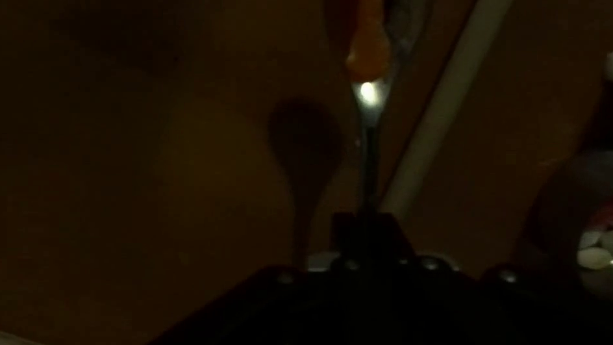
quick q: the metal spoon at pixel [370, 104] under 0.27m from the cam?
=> Yep.
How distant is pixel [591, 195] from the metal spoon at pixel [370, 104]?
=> 0.117m.
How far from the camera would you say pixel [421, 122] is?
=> 0.209m.
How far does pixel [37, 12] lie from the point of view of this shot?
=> 0.179m.
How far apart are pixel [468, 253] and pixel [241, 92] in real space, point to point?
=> 0.132m.
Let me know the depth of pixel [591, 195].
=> 0.202m.
